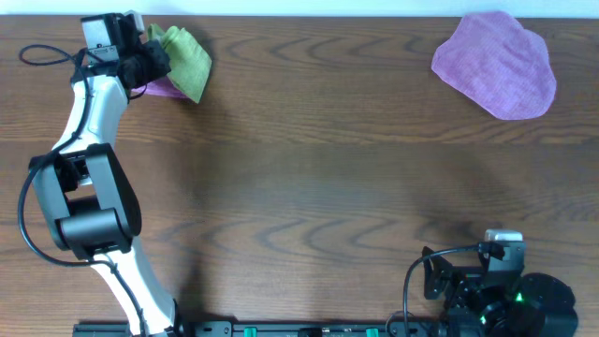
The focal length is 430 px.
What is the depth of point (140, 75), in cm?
77.7
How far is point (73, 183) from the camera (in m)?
0.537
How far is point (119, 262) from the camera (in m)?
0.559
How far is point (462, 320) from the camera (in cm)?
69.5
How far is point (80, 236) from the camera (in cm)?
51.5
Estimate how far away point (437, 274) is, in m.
0.594
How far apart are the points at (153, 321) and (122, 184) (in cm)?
24.4
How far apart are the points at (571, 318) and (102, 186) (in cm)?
53.8
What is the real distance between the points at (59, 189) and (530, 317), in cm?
55.6
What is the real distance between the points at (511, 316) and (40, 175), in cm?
57.0
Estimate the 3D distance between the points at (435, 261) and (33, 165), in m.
0.532
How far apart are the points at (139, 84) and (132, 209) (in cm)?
37.6
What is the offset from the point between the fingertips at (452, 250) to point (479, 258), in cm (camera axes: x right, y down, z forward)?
4.6, 1.5, 0.6
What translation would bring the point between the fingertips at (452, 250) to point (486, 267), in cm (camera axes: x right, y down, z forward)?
5.0, 2.5, -0.9
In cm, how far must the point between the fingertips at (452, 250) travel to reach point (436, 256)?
7.3
